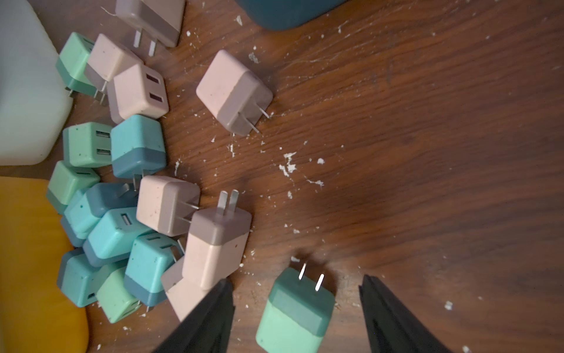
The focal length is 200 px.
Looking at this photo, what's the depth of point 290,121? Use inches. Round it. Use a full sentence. Looking through the camera, point 290,121 is about 6 inches away.
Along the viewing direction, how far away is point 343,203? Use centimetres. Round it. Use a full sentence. Looking through the camera, point 343,203 is about 15 centimetres away.
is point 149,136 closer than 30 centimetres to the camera yes
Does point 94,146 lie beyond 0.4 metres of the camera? no
